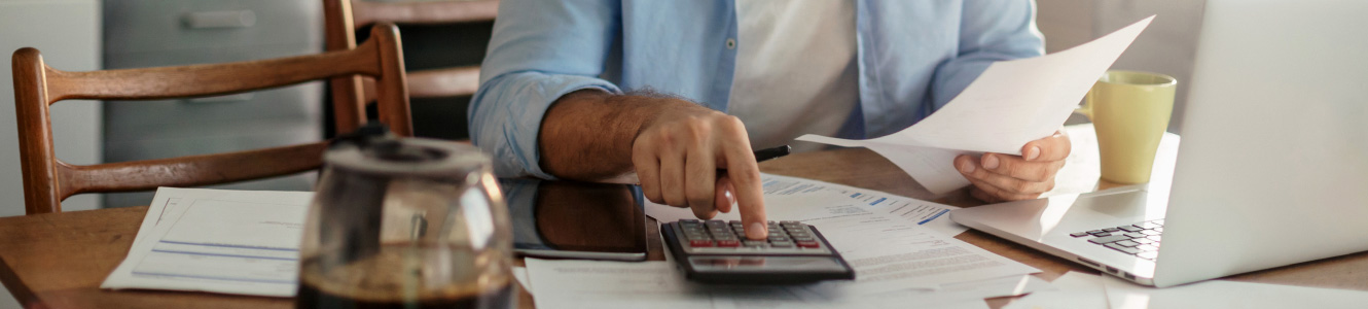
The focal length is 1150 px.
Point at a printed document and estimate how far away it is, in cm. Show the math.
Position in the image: (998, 109)
Opposite edges: (800, 140), (1153, 16)
Size in pixels = √((1153 - 800)² + (140 - 16)²) = 374 px
True size ≈ 31.4 cm
Depth = focal length · true size / size in pixels = 1150 · 31.4 / 374 = 96.6 cm
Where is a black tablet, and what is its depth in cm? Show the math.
Position in the image: (576, 219)
Opposite edges: (509, 209), (645, 229)
Size in pixels = √((645 - 509)² + (229 - 209)²) = 137 px
True size ≈ 10.4 cm
Depth = focal length · true size / size in pixels = 1150 · 10.4 / 137 = 87.3 cm
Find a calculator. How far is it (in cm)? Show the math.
Position in the image: (753, 255)
Opposite edges: (666, 242), (854, 271)
Size in pixels = √((854 - 666)² + (271 - 242)²) = 190 px
True size ≈ 12.6 cm
Depth = focal length · true size / size in pixels = 1150 · 12.6 / 190 = 76.3 cm
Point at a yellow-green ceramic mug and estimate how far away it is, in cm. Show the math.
Position in the image: (1128, 121)
Opposite edges: (1120, 182), (1136, 71)
Size in pixels = √((1136 - 1120)² + (182 - 71)²) = 112 px
True size ≈ 10.8 cm
Depth = focal length · true size / size in pixels = 1150 · 10.8 / 112 = 110.9 cm
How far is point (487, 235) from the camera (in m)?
0.576
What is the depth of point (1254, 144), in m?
0.759
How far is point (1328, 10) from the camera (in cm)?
75.9
